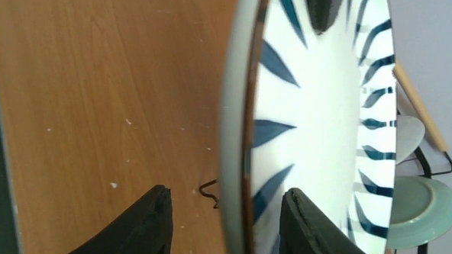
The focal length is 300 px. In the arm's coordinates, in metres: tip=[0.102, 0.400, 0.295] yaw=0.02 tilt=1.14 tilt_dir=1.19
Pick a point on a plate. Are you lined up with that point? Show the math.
Plate: pixel (325, 114)
Where the gripper would land if lowered straight down: (230, 199)
Error right in the image ≈ 0.049 m
Error up in the image ≈ 0.041 m
Image right, in the arm's axes = (cos(yaw), sin(yaw)) = (cos(0.02), sin(0.02)) = (1.000, 0.020)
Image up, in the arm's axes = (-sin(yaw), cos(yaw)) = (-0.020, 1.000)
Move = error right · image right + error up · image up = 0.049 · (1.000, 0.020) + 0.041 · (-0.020, 1.000) = (0.048, 0.042) m
Goal = tip + move = (0.102, 0.400) + (0.048, 0.042) = (0.150, 0.442) m
Distance to move = √(0.048² + 0.042²) = 0.064 m
Lined up (within 0.02 m)? 0.064 ≥ 0.02, so no
